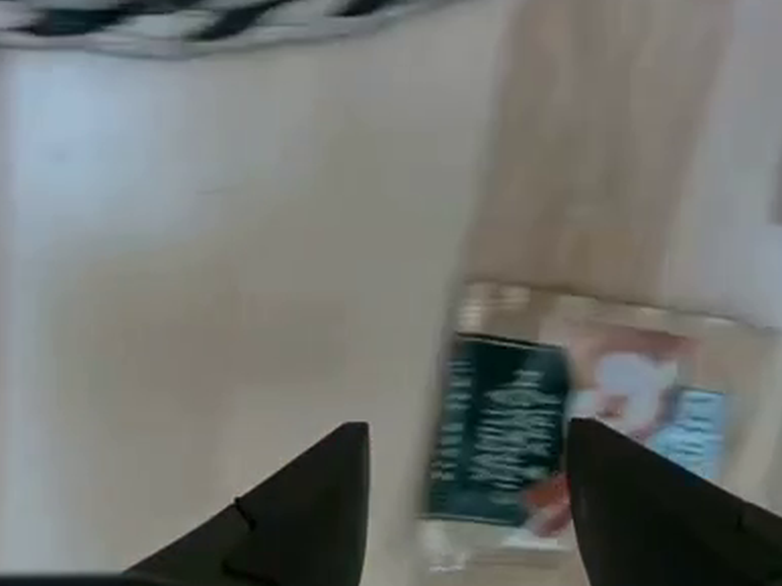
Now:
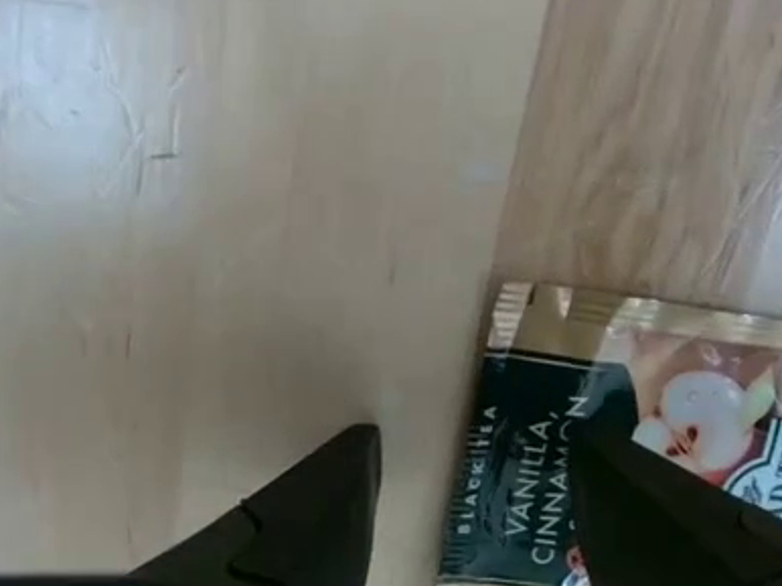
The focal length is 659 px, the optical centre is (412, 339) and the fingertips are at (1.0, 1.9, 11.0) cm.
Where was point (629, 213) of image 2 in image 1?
[564, 233]
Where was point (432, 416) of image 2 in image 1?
[416, 387]
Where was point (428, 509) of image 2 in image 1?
[415, 460]
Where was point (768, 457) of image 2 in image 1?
[680, 420]
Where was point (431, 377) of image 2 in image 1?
[415, 356]
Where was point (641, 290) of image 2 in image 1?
[578, 289]
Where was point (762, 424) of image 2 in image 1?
[673, 394]
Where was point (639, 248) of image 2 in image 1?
[574, 257]
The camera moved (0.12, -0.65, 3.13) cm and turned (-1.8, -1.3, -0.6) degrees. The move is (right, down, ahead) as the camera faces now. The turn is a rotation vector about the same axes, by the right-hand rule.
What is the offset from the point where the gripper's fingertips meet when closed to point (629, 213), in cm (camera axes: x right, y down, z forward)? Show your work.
Same point in image 1: (564, 233)
Lens distortion: small
Without the rotation = (564, 233) rotated by (1.8, 1.3, 0.6) degrees = (582, 213)
Parallax in x = 582 - 629 = -47 px
Pixels from centre = 582 - 412 = 170 px
Depth = (focal length * move right - pixels from centre * move ahead) / parallax = (659 * 0.12 - 170 * 3.13) / (-47) = (79.08 - 532.1) / (-47) = -453.02 / (-47) = 9.6 cm
Right of the camera = (x - centre x) * depth / focal length = (629 - 412) * 9.6 / 659 = 3.2 cm
Down from the camera = (y - centre y) * depth / focal length = (213 - 339) * 9.6 / 659 = -1.8 cm
Offset = (right, down, depth) - fingertips = (3.2, -1.8, 9.6) - (1.0, 1.9, 11.0) = (2.2, -3.7, -1.4) cm
Between the fingers? no
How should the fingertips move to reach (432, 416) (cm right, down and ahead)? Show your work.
Same point in image 1: (416, 387)
Lens distortion: small
Without the rotation = (416, 387) rotated by (1.8, 1.3, 0.6) degrees = (431, 366)
Parallax in y = 366 - 416 = -50 px
Pixels from centre = 366 - 339 = 27 px
Depth = (focal length * move down - pixels from centre * move ahead) / parallax = (659 * (-0.65) - 27 * 3.13) / (-50) = (-428.35 - 84.51) / (-50) = -512.86 / (-50) = 10.3 cm
Right of the camera = (x - centre x) * depth / focal length = (432 - 412) * 10.3 / 659 = 0.3 cm
Down from the camera = (y - centre y) * depth / focal length = (416 - 339) * 10.3 / 659 = 1.2 cm
Offset = (right, down, depth) - fingertips = (0.3, 1.2, 10.3) - (1.0, 1.9, 11.0) = (-0.7, -0.7, -0.7) cm
Between the fingers? yes
